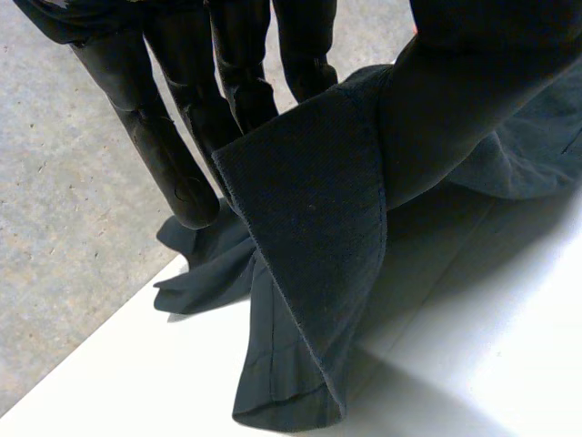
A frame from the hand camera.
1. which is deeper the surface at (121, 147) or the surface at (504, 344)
The surface at (121, 147)
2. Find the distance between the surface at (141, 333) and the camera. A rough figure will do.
Approx. 481 mm
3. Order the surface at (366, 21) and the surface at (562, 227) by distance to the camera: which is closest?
The surface at (562, 227)
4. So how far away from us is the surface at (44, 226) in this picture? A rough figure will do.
Approx. 576 mm
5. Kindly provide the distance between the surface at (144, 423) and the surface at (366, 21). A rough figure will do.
Approx. 951 mm
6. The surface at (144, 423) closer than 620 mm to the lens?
Yep
